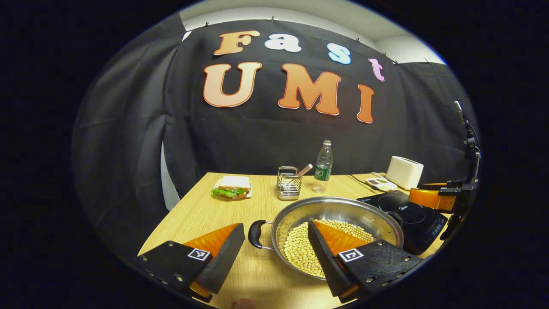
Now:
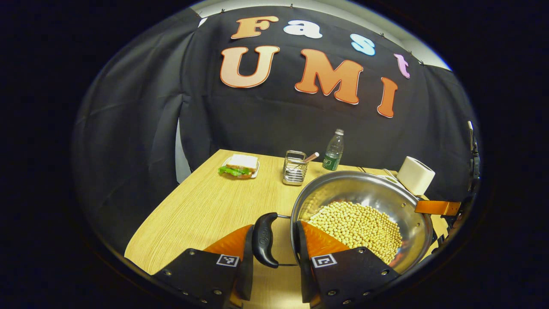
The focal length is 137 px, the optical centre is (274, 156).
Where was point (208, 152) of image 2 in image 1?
[194, 176]
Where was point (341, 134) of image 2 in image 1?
[329, 144]
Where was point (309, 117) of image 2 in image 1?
[293, 132]
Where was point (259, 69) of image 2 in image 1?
[242, 87]
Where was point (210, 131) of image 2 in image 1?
[195, 155]
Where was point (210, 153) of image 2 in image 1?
[197, 177]
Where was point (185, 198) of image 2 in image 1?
[182, 224]
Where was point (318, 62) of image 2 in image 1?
[298, 76]
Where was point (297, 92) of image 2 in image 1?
[281, 109]
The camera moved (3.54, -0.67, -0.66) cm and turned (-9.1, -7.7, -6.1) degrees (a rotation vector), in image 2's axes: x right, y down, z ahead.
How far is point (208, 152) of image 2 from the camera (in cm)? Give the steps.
In image 1: (194, 176)
Lens distortion: too large to triangulate
Depth ~ 81.1 cm
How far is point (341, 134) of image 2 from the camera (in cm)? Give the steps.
In image 1: (329, 144)
Lens distortion: too large to triangulate
Depth ~ 45.2 cm
